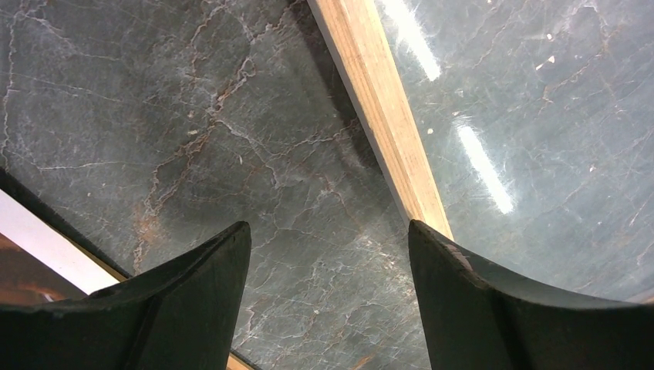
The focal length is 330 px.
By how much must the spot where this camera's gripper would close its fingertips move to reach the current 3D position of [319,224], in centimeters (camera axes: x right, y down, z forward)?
(-0.4, 0.1, 1.8)

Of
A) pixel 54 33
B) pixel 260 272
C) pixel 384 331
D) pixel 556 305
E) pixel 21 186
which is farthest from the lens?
pixel 384 331

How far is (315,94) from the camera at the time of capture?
0.135 m

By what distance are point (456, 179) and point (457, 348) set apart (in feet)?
0.315

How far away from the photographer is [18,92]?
0.115 m

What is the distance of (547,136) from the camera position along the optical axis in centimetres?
16.6

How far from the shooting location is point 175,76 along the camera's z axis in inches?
4.80

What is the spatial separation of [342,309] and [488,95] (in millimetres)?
142

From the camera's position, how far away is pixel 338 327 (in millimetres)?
209

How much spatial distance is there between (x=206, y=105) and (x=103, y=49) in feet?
0.122

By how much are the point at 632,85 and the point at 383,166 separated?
12.9 cm

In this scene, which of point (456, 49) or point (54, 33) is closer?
point (54, 33)

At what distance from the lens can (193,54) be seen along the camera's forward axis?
0.120 metres

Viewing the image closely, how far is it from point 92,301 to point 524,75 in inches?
6.79

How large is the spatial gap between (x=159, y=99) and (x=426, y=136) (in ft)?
0.369

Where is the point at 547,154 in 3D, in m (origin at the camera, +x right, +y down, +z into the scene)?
(0.111, -0.016, 0.172)

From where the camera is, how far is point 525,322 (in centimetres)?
5.9

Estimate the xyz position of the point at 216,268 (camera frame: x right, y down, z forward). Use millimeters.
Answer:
(-36, 26, 103)

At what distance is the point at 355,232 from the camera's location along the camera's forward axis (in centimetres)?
17.3

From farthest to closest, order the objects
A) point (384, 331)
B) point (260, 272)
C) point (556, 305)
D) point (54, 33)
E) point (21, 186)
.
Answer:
1. point (384, 331)
2. point (260, 272)
3. point (21, 186)
4. point (54, 33)
5. point (556, 305)

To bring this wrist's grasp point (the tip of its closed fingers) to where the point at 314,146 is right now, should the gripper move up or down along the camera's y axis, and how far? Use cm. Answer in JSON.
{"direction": "up", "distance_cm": 3.6}

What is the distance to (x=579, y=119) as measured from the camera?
165 mm

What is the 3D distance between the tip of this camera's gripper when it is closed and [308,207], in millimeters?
17

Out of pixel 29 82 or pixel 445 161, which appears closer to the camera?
pixel 29 82

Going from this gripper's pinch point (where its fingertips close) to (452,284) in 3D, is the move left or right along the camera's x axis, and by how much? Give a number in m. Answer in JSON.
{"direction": "right", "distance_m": 0.036}

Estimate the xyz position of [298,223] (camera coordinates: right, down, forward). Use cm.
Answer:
(-1.6, 1.8, 16.4)
